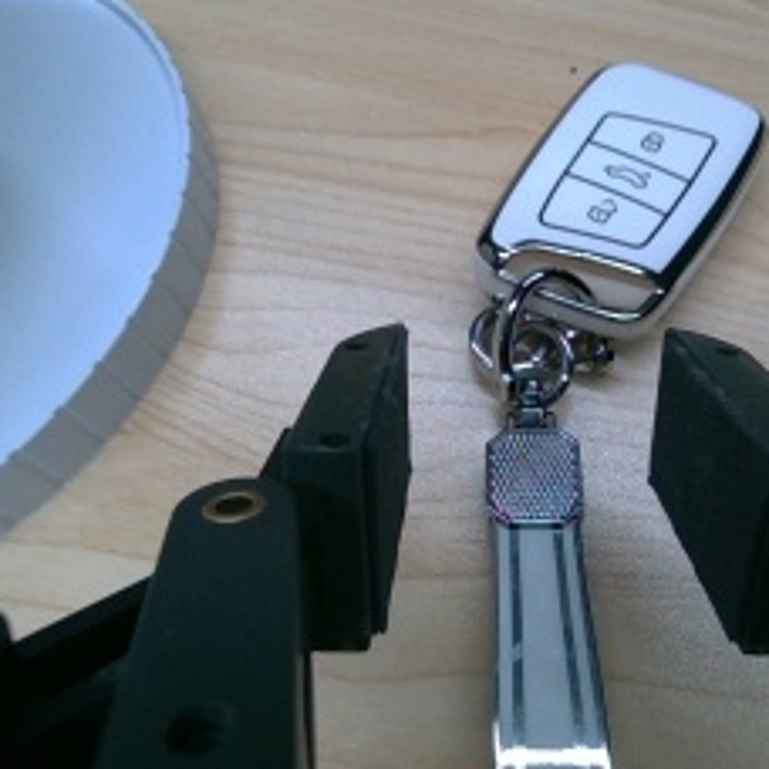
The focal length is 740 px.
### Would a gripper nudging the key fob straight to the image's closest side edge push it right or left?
right

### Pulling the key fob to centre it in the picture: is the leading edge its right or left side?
left

